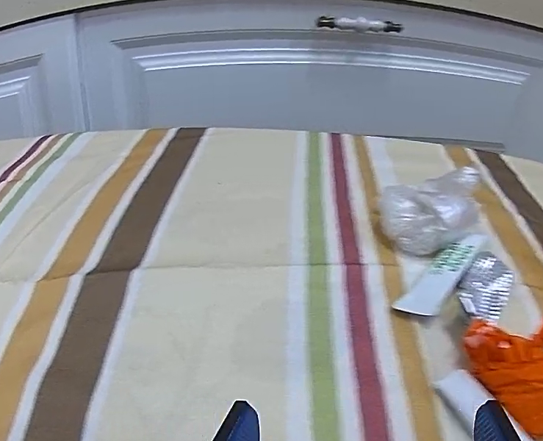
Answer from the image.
How far back from the lens is the table seen at column 110, row 302 in mm? Answer in JSON. -> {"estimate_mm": 231}
Does the camera see the point at column 254, row 51 at a greater distance than the point at column 67, row 239? Answer in JSON. -> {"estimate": true}
Is the point at column 385, row 154 nearer the camera than the point at column 295, row 116, or is it the reverse? Answer in JSON. -> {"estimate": "point at column 385, row 154"}
What's the distance to the point at column 117, row 400 from the camera position in mm? Answer in JSON. -> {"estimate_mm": 179}
Compute the depth of the point at column 535, row 276 in camera coordinates. Measure in mm. Answer in JSON. -> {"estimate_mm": 245}
Tell me how far into the scene the point at column 534, row 31 sits, measured from the camera. Measure in mm. Answer in JSON. -> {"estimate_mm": 598}
Work out how far the table seen at column 110, row 302 is from the point at column 117, row 400. Measure in mm. Answer in JSON. -> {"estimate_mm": 65}
The point at column 385, row 154 to the point at column 295, row 116, how far in mm? Answer in JSON. -> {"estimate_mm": 298}
